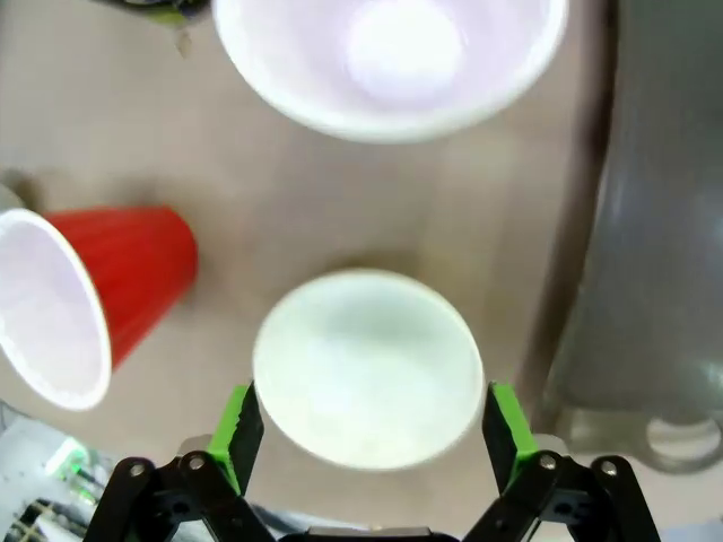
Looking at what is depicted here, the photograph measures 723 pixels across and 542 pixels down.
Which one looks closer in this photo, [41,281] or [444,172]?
[41,281]

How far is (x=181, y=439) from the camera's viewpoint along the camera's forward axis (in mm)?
298

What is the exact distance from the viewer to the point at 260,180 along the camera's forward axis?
0.721ft

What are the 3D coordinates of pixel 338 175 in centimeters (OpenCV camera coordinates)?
(-1.5, -5.6, 21.3)

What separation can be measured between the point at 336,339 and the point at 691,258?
0.709ft

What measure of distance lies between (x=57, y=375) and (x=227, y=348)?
119 mm

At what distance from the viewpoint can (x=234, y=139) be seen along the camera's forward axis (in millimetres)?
214

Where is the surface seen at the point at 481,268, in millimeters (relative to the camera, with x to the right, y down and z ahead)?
(63, -7, 219)

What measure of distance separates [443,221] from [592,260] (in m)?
0.087

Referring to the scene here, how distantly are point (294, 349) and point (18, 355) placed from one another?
5.96 inches

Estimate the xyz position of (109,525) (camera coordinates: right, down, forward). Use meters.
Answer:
(-0.055, 0.052, 0.063)

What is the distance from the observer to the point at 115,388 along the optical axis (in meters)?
0.292

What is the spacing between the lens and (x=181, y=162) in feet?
0.728

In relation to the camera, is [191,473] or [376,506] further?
[376,506]

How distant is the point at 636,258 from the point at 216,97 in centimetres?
25.7

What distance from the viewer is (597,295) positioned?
0.210 metres

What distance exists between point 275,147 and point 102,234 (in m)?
0.103

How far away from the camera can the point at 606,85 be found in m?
0.176

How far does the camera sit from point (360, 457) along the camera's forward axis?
210 mm

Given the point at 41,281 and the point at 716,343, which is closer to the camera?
the point at 41,281

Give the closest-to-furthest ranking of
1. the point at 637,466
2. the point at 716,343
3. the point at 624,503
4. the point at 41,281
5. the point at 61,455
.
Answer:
the point at 624,503
the point at 41,281
the point at 716,343
the point at 637,466
the point at 61,455

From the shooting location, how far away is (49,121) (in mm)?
224

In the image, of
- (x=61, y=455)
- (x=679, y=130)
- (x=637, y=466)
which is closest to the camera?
(x=679, y=130)
